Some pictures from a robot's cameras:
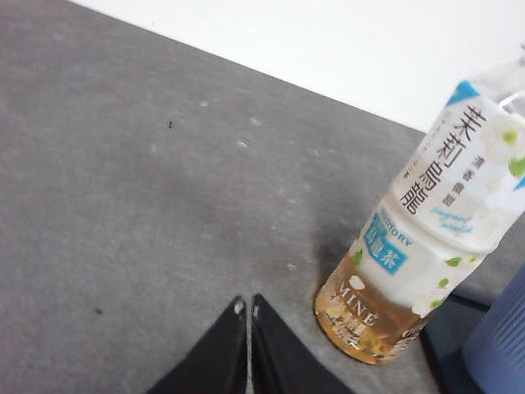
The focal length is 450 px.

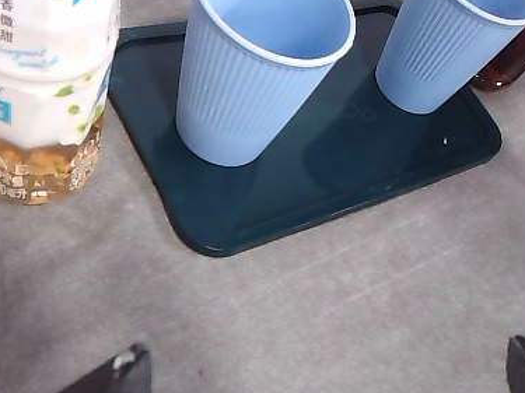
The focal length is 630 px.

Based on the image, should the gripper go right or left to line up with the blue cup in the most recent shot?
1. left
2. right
2.
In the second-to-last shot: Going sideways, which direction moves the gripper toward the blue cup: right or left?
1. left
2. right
2.
